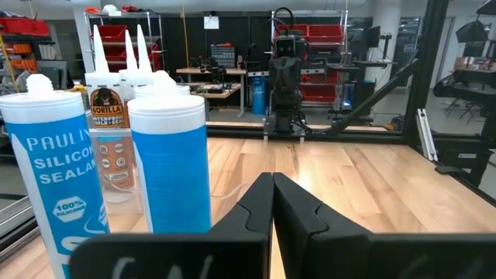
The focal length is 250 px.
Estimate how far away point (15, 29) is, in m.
2.28
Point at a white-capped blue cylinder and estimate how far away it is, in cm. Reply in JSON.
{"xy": [166, 117], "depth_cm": 14.9}
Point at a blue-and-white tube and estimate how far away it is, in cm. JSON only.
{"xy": [43, 115], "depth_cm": 17.1}
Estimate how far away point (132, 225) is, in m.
0.38
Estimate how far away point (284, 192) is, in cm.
8.4
